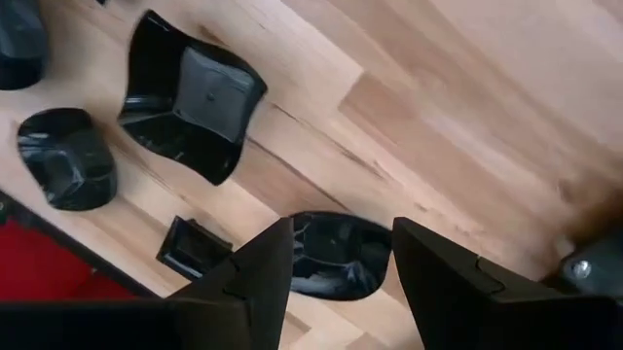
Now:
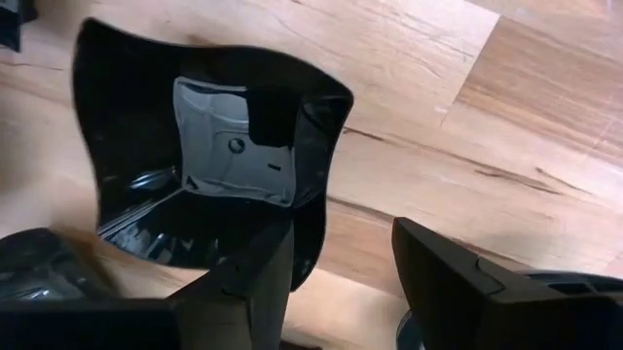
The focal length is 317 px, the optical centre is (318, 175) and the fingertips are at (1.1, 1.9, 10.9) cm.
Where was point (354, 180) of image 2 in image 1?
[274, 138]
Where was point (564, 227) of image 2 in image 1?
[385, 200]
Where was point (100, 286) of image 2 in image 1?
[104, 162]
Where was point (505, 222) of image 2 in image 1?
[353, 188]
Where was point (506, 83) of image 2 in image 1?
[365, 108]
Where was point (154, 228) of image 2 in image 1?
[149, 129]
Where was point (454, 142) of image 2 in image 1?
[333, 132]
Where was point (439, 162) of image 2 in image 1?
[323, 142]
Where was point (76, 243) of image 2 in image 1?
[99, 124]
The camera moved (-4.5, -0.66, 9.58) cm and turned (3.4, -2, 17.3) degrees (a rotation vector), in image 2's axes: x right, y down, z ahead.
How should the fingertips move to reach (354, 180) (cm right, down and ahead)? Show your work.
In image 1: (274, 138)
Lens distortion: small
Corrected for the turn = (274, 138) rotated by (-3.4, 2, -17.3) degrees = (279, 170)
Disparity in x = 279 - 354 = -75 px
Pixels from centre = 279 - 318 = -39 px
Depth = (focal length * move right - pixels from centre * move ahead) / disparity = (317 * (-4.5) - (-39) * 9.58) / (-75) = (-1426.5 - (-373.62)) / (-75) = -1052.88 / (-75) = 14.0 cm
Right of the camera = (x - centre x) * depth / focal length = (354 - 318) * 14.0 / 317 = 1.6 cm
Down from the camera = (y - centre y) * depth / focal length = (180 - 175) * 14.0 / 317 = 0.2 cm
From the fingertips = (right, down, depth) - fingertips = (1.6, 0.2, 14.0) - (1.1, 1.9, 10.9) = (0.5, -1.7, 3.1) cm
If I closed now, would that point be between the fingertips? no
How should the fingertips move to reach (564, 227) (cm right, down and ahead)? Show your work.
In image 1: (385, 200)
Lens distortion: small
Corrected for the turn = (385, 200) rotated by (-3.4, 2, -17.3) degrees = (404, 196)
Disparity in x = 404 - 564 = -160 px
Pixels from centre = 404 - 318 = 86 px
Depth = (focal length * move right - pixels from centre * move ahead) / disparity = (317 * (-4.5) - 86 * 9.58) / (-160) = (-1426.5 - 823.88) / (-160) = -2250.38 / (-160) = 14.1 cm
Right of the camera ~ 11.1 cm
Down from the camera ~ 2.4 cm
From the fingertips = (right, down, depth) - fingertips = (11.1, 2.4, 14.1) - (1.1, 1.9, 10.9) = (10.0, 0.5, 3.2) cm
If I closed now, would that point be between the fingertips? no
